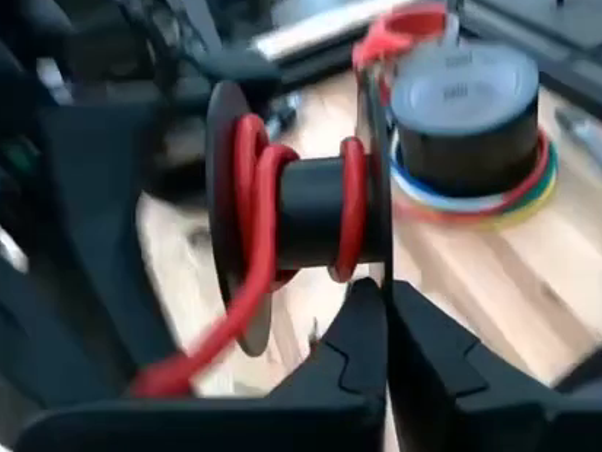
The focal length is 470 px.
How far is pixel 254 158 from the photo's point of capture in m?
0.111

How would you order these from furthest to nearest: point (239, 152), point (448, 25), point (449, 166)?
point (448, 25)
point (449, 166)
point (239, 152)

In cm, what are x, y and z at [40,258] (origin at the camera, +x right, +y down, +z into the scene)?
(-5.3, 0.7, 10.0)

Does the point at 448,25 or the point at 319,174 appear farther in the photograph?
the point at 448,25

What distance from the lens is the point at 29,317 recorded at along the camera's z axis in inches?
3.45

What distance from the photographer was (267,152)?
0.369 feet

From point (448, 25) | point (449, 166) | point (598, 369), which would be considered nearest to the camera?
point (598, 369)

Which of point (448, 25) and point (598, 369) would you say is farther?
point (448, 25)

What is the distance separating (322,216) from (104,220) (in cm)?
4.6

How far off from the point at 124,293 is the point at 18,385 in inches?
0.95

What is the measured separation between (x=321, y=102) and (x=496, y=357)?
478 mm

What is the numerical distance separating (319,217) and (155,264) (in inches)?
13.01

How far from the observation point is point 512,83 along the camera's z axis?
323 millimetres

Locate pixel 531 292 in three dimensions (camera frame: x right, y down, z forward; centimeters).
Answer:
(14.8, 4.3, 29.3)

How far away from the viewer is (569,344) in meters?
0.262

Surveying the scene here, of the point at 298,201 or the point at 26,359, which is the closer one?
the point at 26,359

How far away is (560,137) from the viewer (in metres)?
0.379

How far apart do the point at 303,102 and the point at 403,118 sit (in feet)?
0.685

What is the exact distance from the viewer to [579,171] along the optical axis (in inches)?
13.77

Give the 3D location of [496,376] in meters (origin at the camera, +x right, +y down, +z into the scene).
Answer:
(0.026, 0.020, 0.062)

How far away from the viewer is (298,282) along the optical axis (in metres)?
0.354

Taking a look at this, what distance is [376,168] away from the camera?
0.345 feet

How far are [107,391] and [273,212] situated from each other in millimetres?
47
